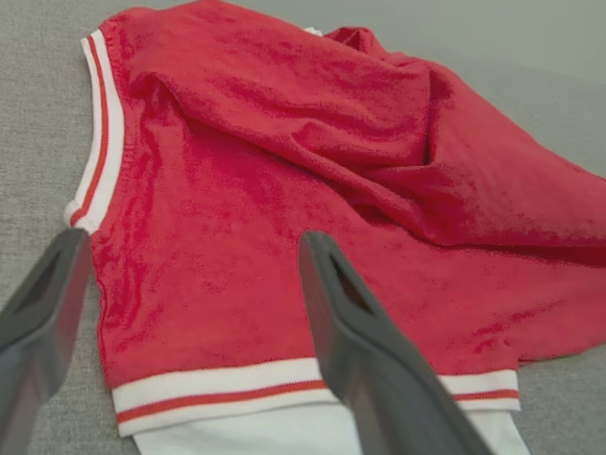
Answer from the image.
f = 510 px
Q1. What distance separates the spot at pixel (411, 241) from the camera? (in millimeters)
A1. 276 millimeters

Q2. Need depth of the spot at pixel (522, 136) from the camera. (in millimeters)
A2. 294 millimeters

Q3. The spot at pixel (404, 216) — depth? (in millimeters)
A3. 274 millimeters

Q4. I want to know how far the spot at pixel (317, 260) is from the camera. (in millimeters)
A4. 99 millimeters

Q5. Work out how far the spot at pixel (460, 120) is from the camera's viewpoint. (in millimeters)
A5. 271 millimeters

